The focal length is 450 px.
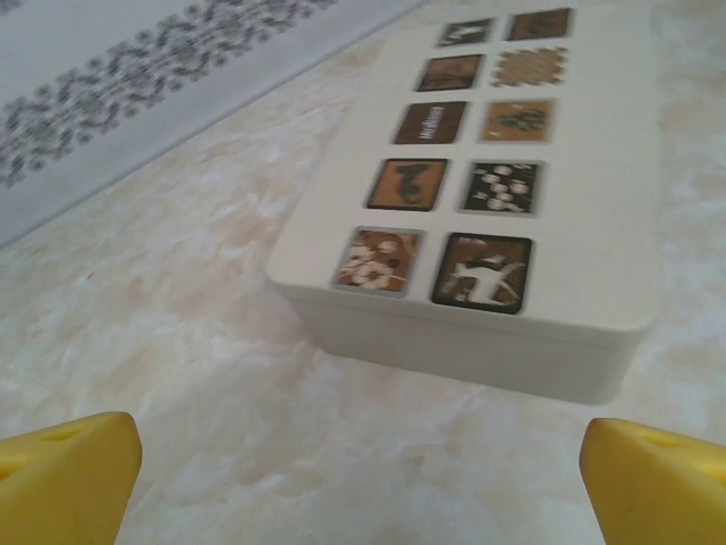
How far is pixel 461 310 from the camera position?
0.186 metres

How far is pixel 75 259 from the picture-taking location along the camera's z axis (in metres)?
0.440

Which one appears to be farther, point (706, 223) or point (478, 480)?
point (706, 223)

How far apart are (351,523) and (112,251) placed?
0.343 meters

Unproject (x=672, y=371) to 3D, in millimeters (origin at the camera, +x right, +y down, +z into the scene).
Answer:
(161, 49, 224)

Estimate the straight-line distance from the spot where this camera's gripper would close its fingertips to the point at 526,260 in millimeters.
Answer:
127

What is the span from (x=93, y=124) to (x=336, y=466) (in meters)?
0.473

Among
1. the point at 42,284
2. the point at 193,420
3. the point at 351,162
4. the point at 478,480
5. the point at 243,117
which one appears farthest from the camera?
the point at 243,117

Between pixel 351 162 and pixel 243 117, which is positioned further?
pixel 243 117

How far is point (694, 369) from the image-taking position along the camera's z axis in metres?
0.222

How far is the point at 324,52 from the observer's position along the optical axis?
0.561 metres

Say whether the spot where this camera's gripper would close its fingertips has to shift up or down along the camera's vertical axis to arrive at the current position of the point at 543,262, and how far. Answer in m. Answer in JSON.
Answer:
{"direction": "up", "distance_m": 0.040}

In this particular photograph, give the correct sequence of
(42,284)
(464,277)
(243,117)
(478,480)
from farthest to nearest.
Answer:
1. (243,117)
2. (42,284)
3. (478,480)
4. (464,277)

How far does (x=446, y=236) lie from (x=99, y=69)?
459mm

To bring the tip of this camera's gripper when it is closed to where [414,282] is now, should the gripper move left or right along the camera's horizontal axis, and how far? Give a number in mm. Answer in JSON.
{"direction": "right", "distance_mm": 26}

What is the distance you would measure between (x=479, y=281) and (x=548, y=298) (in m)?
0.028

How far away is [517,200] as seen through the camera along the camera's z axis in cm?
21.0

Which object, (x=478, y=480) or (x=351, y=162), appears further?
(x=351, y=162)

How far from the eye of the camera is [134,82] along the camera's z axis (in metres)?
0.494

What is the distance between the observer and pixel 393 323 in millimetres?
218

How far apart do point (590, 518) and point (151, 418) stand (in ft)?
0.869

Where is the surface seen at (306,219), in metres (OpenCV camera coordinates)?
(-0.027, -0.031, 0.246)

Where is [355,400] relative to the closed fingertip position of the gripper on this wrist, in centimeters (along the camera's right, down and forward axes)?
(-0.1, 3.9, 17.2)

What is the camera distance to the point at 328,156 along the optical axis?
274 millimetres

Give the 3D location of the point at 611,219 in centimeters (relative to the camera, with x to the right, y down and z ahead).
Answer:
(11.0, -2.4, 18.9)

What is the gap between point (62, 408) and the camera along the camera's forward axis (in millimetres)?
329

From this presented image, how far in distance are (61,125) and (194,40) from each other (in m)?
0.174
